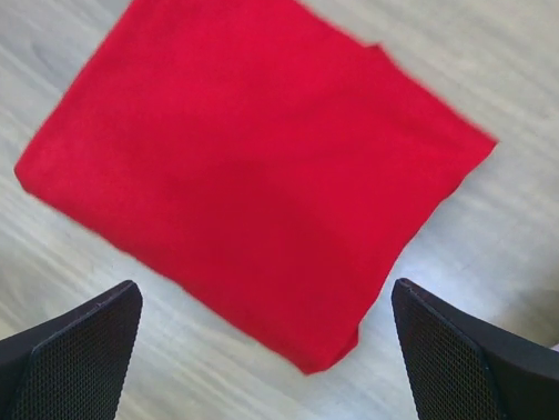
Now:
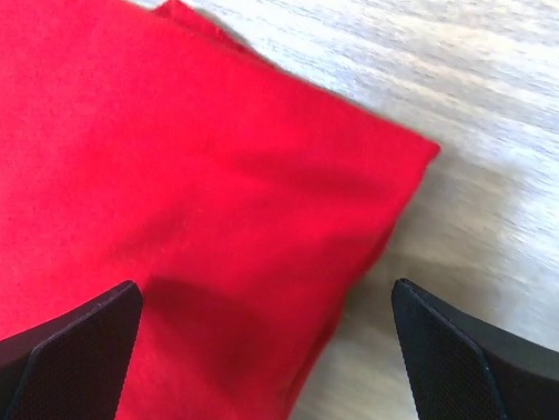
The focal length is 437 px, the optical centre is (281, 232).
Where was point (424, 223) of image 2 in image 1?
[471, 185]
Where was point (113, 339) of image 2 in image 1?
on the gripper
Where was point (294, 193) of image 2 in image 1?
[422, 149]
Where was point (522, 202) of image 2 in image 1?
[518, 184]
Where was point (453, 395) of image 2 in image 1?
on the gripper
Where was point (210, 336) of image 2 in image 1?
[358, 213]
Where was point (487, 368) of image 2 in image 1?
on the gripper
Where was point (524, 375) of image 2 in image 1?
on the gripper
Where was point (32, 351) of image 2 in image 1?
on the gripper
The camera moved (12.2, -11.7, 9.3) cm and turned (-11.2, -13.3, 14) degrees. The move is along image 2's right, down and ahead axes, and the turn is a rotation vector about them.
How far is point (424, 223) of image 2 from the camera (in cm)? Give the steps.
Match in image 1: (471, 185)
Lens distortion: small
With the camera's turn undone = (471, 185) rotated by (11.2, 13.3, -14) degrees = (590, 13)
Disparity in y = 13 - 223 = -210 px
Pixels from centre = 13 - 232 = -219 px
Depth = (focal length · move down - pixels from centre · move ahead) / disparity = (437 · (-11.7) - (-219) · 9.3) / (-210) = (-5112.9 - (-2036.7)) / (-210) = -3076.2 / (-210) = 14.6 cm
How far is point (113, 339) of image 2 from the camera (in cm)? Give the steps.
Match in image 1: it moves with the camera, so can't triangulate
Depth ≈ 12.5 cm
